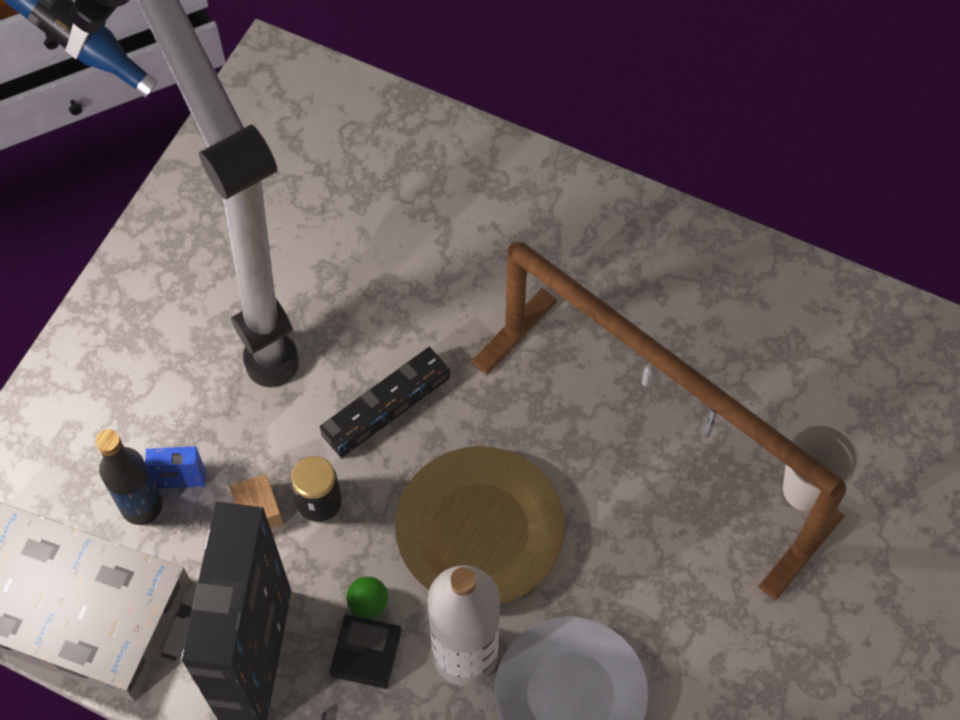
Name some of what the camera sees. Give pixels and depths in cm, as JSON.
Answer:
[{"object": "box", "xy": [238, 614], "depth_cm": 187.2}]

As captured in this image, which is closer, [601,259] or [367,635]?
[367,635]

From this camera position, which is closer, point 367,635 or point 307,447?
point 367,635

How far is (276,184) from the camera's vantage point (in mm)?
2505

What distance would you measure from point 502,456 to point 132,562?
0.53m

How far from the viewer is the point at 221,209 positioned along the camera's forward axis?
2.49 meters

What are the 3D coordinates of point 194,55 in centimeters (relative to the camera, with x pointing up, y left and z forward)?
(35.1, 32.9, 186.9)

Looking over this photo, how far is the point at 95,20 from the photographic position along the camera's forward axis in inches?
83.97

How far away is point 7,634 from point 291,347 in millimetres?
556

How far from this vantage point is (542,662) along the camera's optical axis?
7.119ft

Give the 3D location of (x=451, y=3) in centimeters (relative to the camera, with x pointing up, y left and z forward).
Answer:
(80.5, 6.4, 366.6)

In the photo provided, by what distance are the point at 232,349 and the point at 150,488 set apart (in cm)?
27.8

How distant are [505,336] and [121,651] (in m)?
0.70

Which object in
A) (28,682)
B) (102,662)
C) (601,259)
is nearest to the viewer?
(102,662)

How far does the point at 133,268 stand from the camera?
2440mm

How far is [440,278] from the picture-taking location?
7.980 ft

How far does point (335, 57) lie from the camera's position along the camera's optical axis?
2611 millimetres

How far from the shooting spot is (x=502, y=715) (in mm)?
2121
